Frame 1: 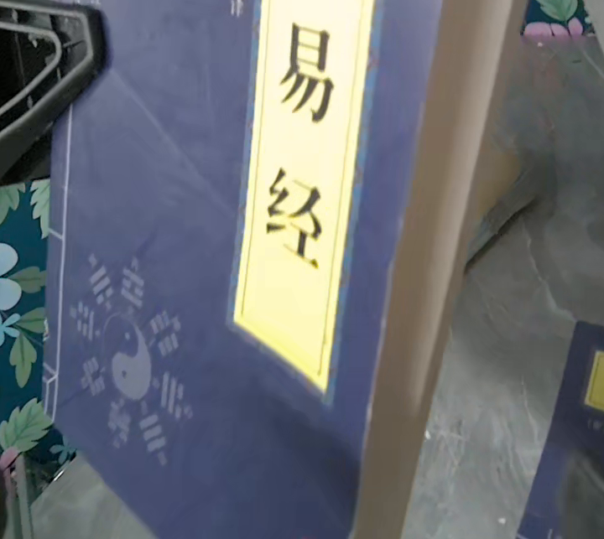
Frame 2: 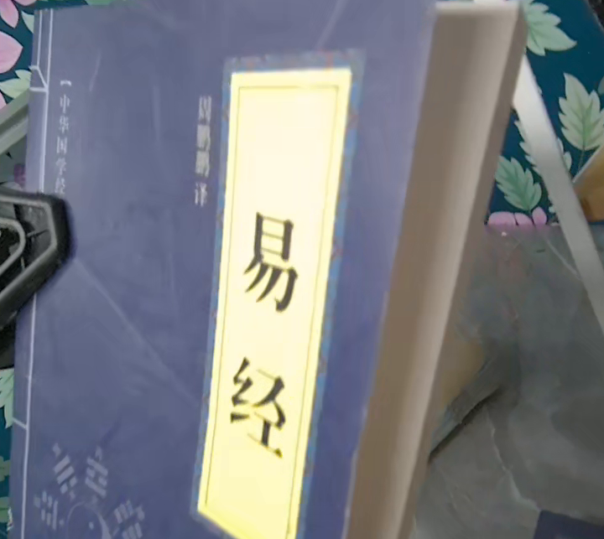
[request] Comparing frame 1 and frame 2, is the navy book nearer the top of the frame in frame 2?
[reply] no
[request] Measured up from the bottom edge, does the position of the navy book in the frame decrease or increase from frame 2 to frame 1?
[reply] increase
